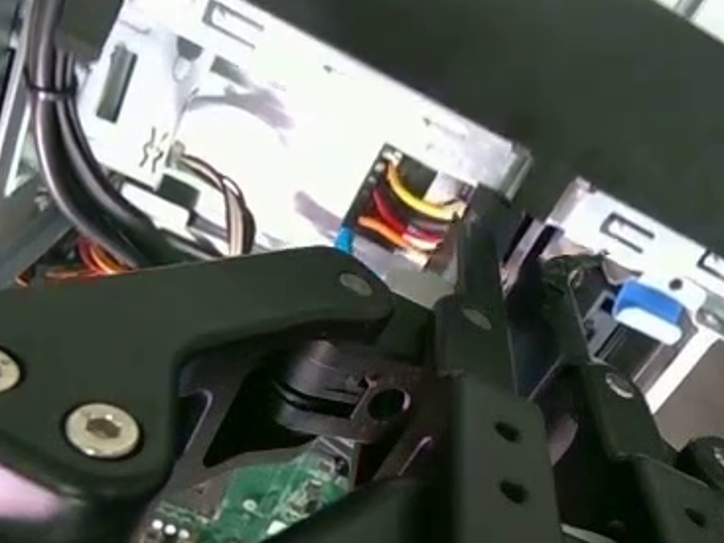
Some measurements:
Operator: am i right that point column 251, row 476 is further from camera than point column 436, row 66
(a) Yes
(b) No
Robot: a
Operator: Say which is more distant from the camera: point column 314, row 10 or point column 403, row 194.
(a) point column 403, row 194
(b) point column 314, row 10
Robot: a
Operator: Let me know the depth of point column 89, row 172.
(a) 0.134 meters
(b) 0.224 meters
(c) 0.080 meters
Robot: b
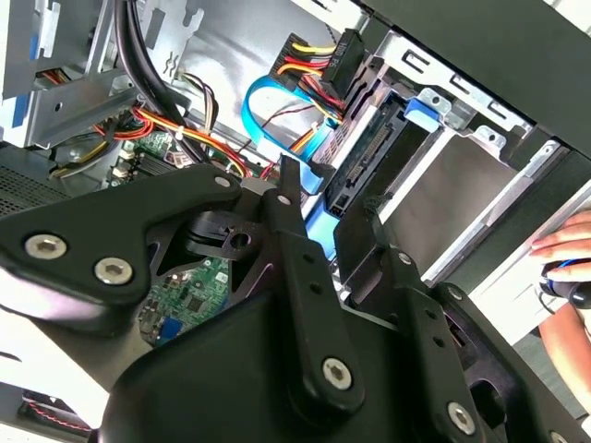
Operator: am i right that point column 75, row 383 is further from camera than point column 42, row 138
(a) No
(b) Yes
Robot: a
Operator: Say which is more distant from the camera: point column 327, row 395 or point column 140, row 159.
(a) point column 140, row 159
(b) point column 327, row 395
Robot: a
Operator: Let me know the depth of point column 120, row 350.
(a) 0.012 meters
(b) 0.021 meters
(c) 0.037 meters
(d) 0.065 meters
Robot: d
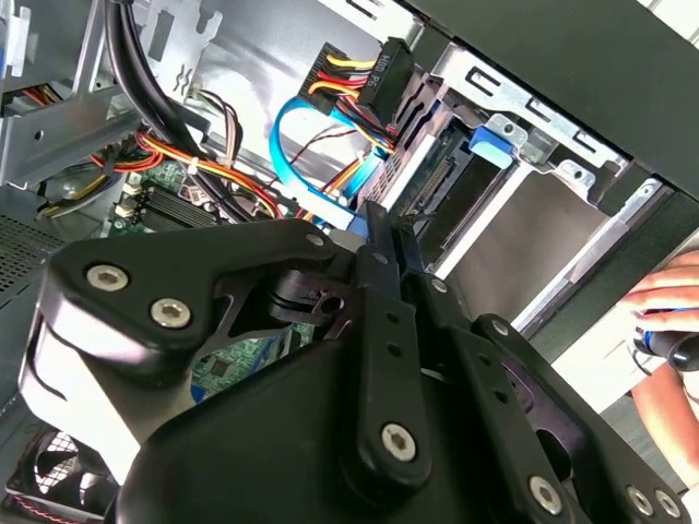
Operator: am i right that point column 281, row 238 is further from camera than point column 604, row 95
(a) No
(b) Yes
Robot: a
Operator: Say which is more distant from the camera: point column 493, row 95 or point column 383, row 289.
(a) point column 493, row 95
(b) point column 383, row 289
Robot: a
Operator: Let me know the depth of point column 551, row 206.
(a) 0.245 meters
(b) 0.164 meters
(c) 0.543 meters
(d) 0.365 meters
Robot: a
